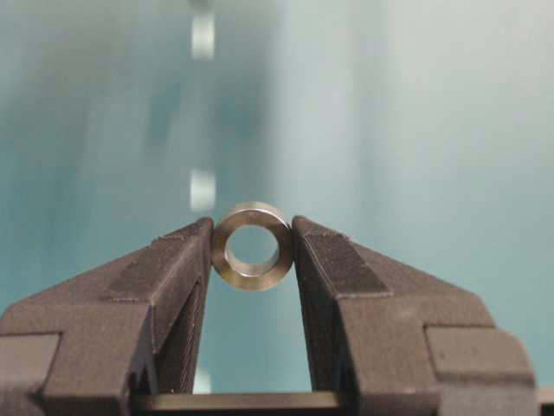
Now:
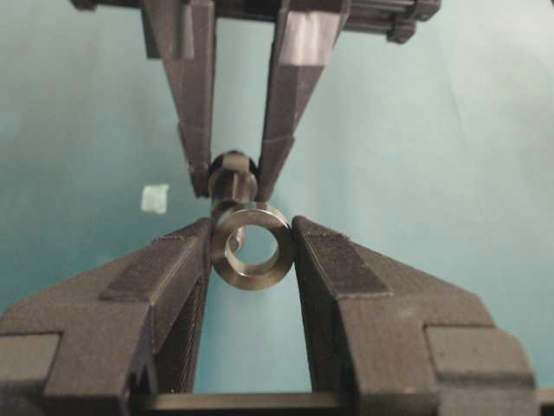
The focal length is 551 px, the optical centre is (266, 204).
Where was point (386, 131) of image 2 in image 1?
out of view
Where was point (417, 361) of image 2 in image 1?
on the gripper
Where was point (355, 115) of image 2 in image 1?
out of view
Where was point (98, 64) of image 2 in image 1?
out of view
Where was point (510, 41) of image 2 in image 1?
out of view
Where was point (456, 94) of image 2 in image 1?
out of view
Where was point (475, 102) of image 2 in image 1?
out of view
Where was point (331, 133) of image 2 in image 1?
out of view
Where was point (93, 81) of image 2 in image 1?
out of view
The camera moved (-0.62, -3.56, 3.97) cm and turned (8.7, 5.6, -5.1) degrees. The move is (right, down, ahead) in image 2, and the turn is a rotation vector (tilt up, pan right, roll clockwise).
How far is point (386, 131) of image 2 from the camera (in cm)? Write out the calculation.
Match in image 1: out of view, so can't triangulate
Depth by eye ≈ 31.8 cm
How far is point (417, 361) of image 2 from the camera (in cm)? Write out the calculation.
Match in image 1: it moves with the camera, so can't triangulate
Depth by eye ≈ 6.9 cm
